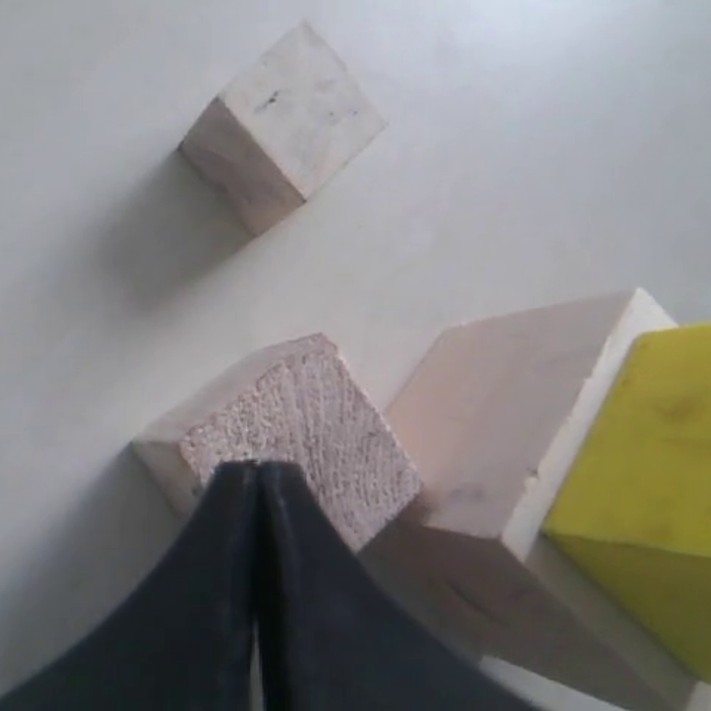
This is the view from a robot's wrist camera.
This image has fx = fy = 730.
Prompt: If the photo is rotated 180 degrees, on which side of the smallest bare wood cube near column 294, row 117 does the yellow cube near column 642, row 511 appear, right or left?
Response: left

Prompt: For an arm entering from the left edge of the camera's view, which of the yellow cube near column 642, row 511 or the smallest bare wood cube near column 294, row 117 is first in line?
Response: the smallest bare wood cube

